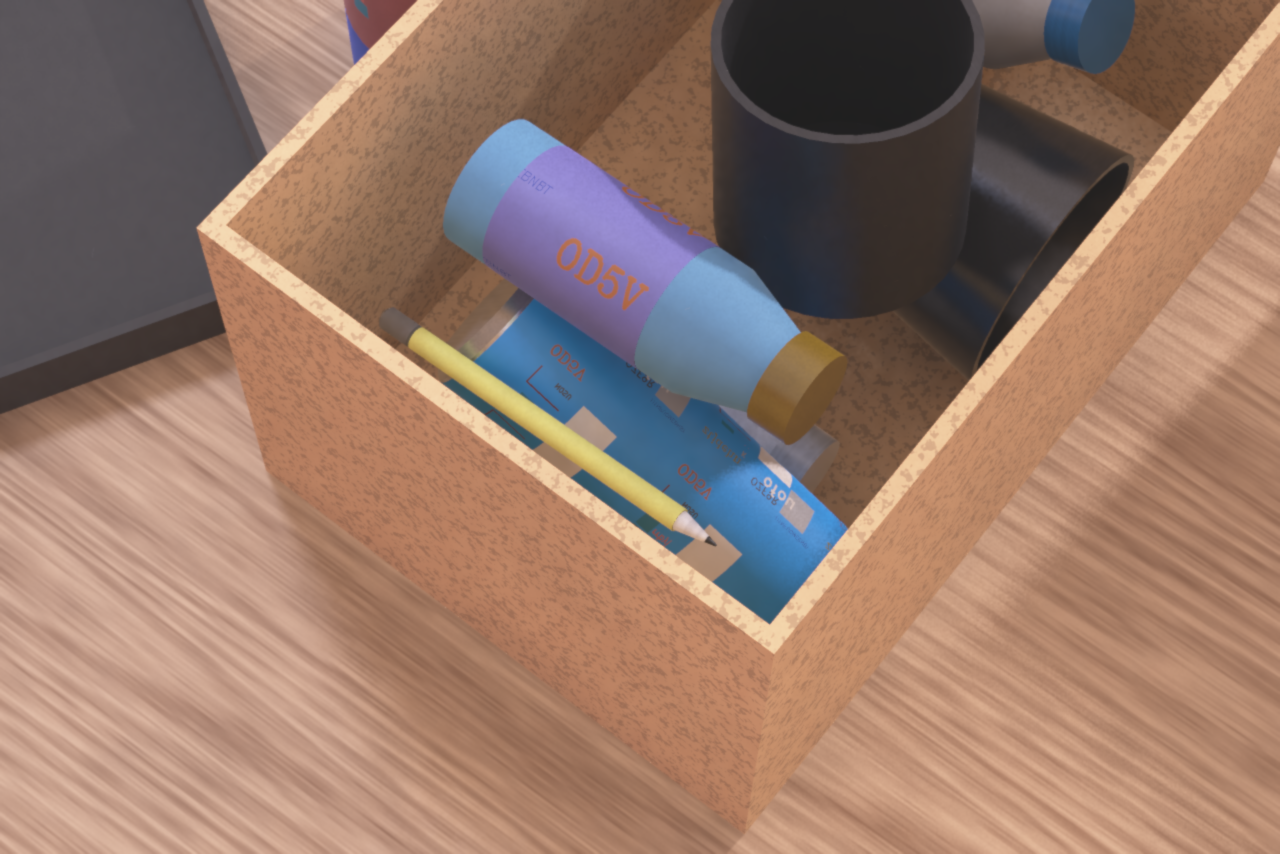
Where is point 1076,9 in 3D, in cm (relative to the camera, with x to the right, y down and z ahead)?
(13.4, -12.8, 84.8)

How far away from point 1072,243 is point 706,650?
257 millimetres

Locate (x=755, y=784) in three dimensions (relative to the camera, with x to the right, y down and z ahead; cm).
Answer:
(3.4, 10.7, 82.3)

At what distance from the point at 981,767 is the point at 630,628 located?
157 millimetres

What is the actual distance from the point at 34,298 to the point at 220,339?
0.214 ft

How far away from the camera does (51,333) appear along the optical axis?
934 mm

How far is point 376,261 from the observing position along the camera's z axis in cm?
87.1

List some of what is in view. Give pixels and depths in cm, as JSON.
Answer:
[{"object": "pen", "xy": [541, 424], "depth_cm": 80.3}]

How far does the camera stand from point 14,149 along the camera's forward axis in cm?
96.3

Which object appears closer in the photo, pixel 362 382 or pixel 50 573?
pixel 362 382

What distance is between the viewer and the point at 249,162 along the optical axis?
0.961 meters

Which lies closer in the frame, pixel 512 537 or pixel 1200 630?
pixel 512 537

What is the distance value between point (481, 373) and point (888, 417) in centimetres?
17.2

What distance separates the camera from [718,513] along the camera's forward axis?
2.727 feet

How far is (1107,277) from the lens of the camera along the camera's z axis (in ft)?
2.622

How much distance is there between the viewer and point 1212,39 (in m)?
0.913

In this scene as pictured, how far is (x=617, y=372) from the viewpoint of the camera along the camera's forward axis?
0.824 meters
